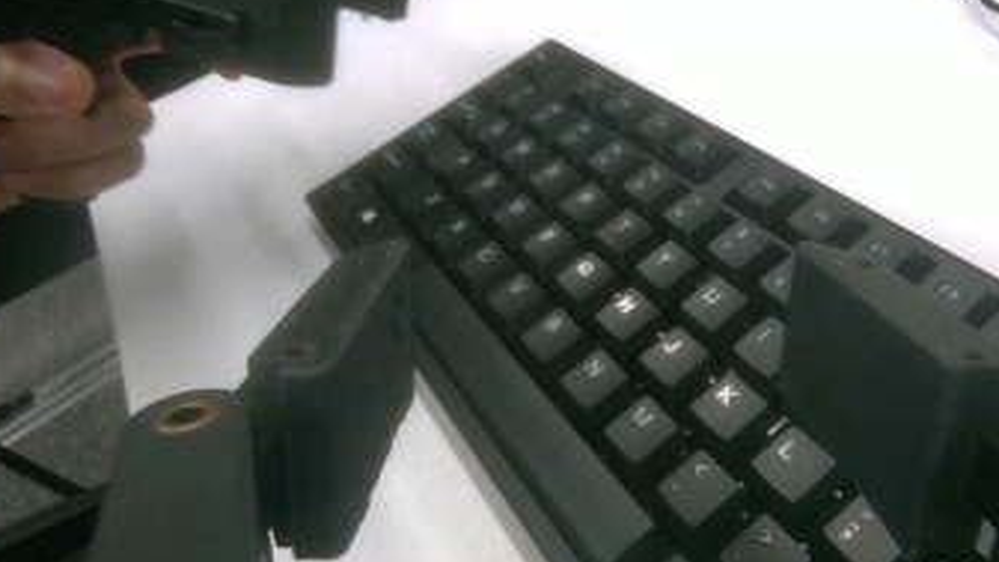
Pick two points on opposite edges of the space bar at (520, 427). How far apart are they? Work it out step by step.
True size ~ 1.6 cm
Endpoints: (499, 445), (550, 404)
Size in the image = sqrt((550 - 499)**2 + (445 - 404)**2) = 65 px
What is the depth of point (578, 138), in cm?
23.1
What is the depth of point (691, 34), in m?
0.30
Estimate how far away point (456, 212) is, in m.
0.22
